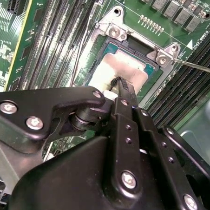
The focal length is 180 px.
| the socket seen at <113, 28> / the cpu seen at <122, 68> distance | 1.3 in. |
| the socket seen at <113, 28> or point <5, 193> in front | The socket seen at <113, 28>. |
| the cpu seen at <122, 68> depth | 6.2 in. |
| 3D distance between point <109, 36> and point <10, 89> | 3.7 in. |
